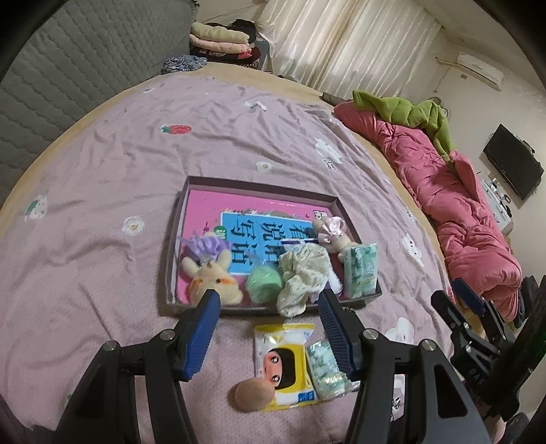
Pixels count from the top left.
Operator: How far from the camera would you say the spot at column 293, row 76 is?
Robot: 81.2 in
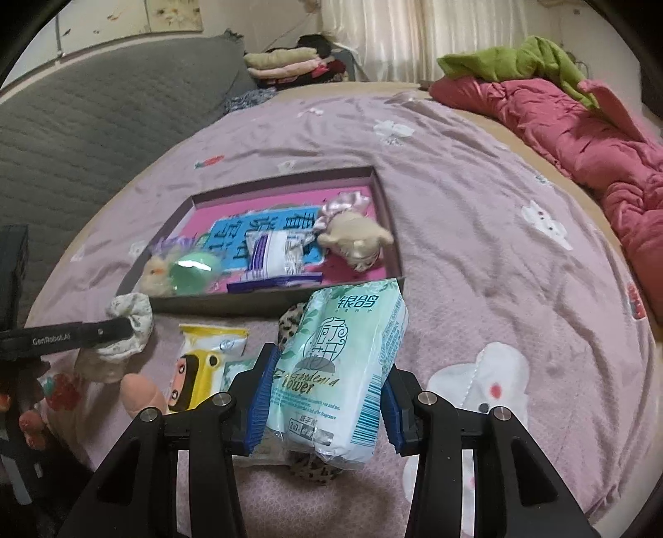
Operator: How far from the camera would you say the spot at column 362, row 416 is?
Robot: 3.0 in
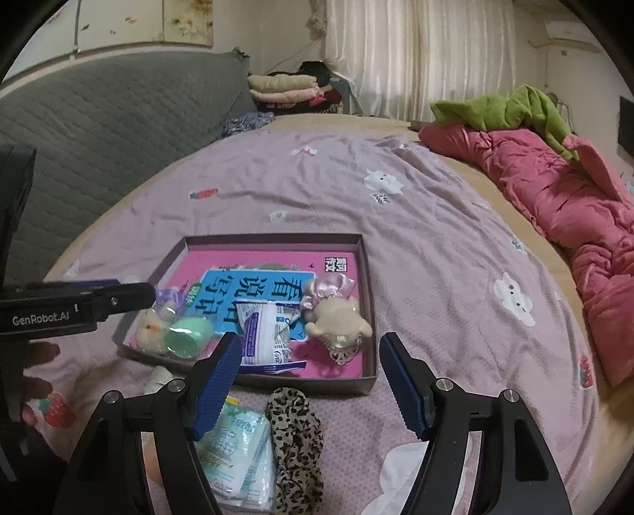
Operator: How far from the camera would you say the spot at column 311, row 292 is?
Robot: 10.4 in
